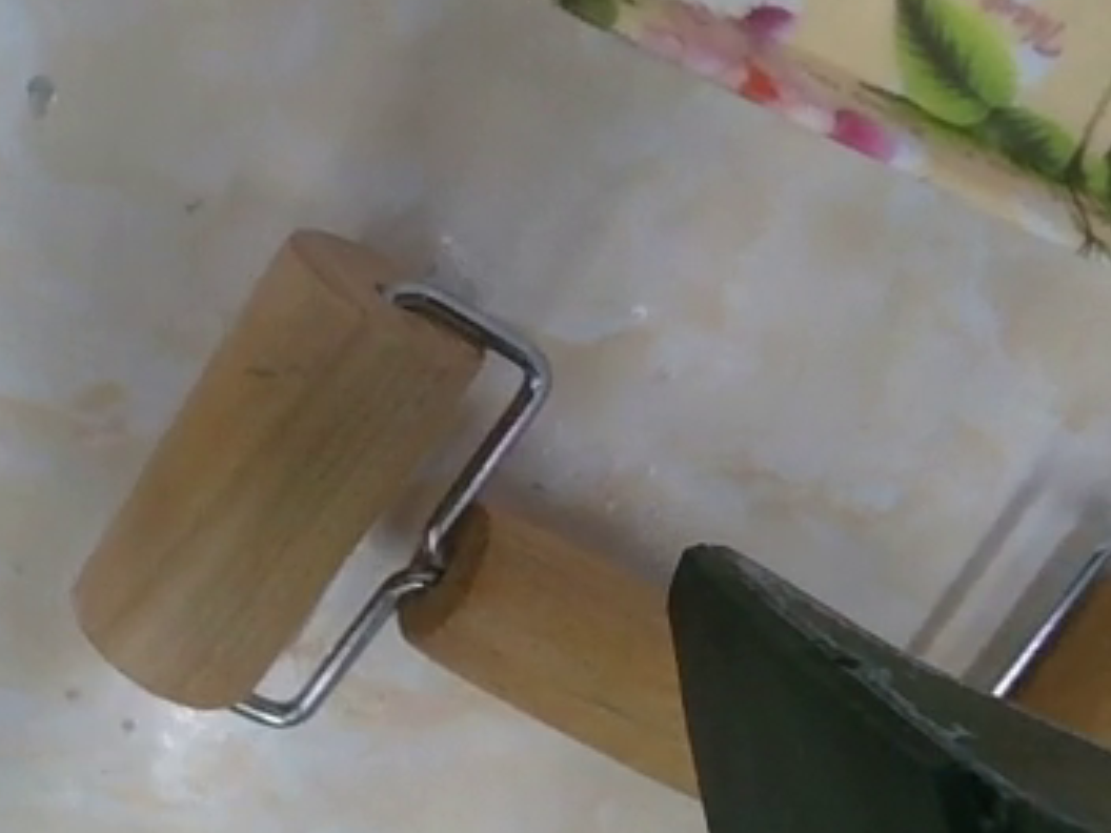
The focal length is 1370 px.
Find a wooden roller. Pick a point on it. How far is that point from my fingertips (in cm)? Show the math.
Where the fingertips would meet: pixel (317, 577), depth ≈ 14.9 cm
Wooden roller: pixel (320, 408), depth ≈ 17.4 cm
Ahead = object depth - fingertip depth = 17.4 - 14.9 = 2.5 cm
Right of the fingertips ≈ 0.0 cm
Down from the fingertips ≈ -1.8 cm
Distance = √(ahead² + right² + down²) = √(2.5² + 0.0² + (-1.8)²) = 3.1 cm
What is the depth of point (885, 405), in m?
0.217
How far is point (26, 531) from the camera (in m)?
0.203
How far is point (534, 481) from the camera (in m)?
0.212
